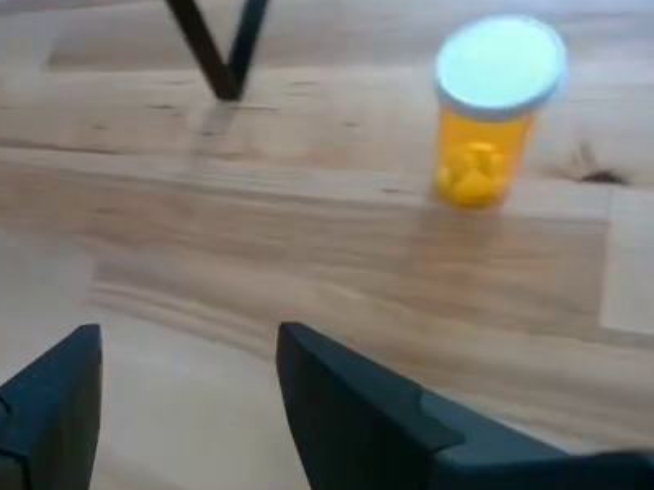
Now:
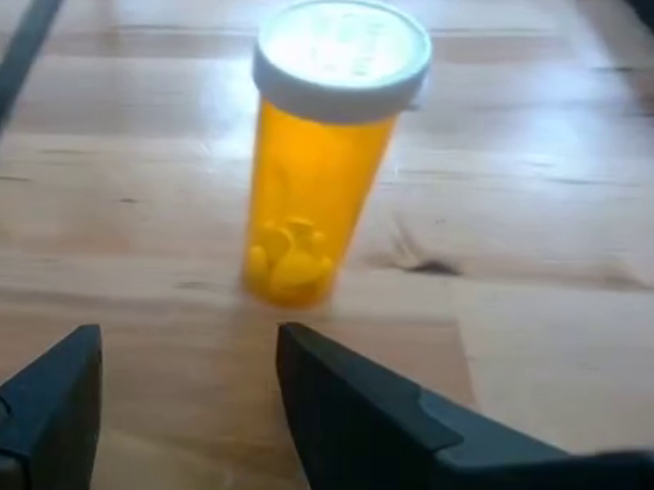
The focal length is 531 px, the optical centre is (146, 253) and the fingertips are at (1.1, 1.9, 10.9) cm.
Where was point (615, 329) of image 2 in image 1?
out of view
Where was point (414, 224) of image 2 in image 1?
[592, 138]
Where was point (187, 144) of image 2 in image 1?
[400, 71]
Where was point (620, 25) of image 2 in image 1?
out of view
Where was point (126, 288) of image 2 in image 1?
[347, 193]
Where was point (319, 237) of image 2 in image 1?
[496, 160]
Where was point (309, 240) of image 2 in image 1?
[487, 162]
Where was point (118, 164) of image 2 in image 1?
[344, 92]
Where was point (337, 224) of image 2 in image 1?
[509, 154]
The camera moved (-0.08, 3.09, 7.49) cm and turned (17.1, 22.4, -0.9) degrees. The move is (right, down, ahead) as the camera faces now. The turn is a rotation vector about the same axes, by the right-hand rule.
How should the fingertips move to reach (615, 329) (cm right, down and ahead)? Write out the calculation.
In image 1: out of view, so can't triangulate
Estimated depth ≈ 11.5 cm
Right of the camera ≈ 10.3 cm
Down from the camera ≈ 1.7 cm
From the fingertips = (right, down, depth) − fingertips = (10.3, 1.7, 11.5) − (1.1, 1.9, 10.9) = (9.2, -0.2, 0.6) cm
Between the fingers? no
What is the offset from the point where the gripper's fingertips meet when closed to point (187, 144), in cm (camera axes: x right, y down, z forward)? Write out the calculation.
In image 1: (400, 71)
Lens distortion: small
With the camera's turn undone = (400, 71) rotated by (-17.1, -22.4, 0.9) degrees = (169, 249)
Parallax in y = 249 − 144 = 105 px
Pixels from centre = 249 − 253 = -4 px
Depth = (focal length × move down − pixels from centre × move ahead) ÷ parallax = (531 × 3.09 − (-4) × 7.49) ÷ 105 = (1640.79 − (-29.96)) ÷ 105 = 1670.75 ÷ 105 = 15.9 cm
Right of the camera = (x − centre x) × depth ÷ focal length = (187 − 146) × 15.9 ÷ 531 = 1.2 cm
Down from the camera = (y − centre y) × depth ÷ focal length = (144 − 253) × 15.9 ÷ 531 = -3.3 cm
From the fingertips = (right, down, depth) − fingertips = (1.2, -3.3, 15.9) − (1.1, 1.9, 10.9) = (0.1, -5.2, 5.0) cm
Between the fingers? no
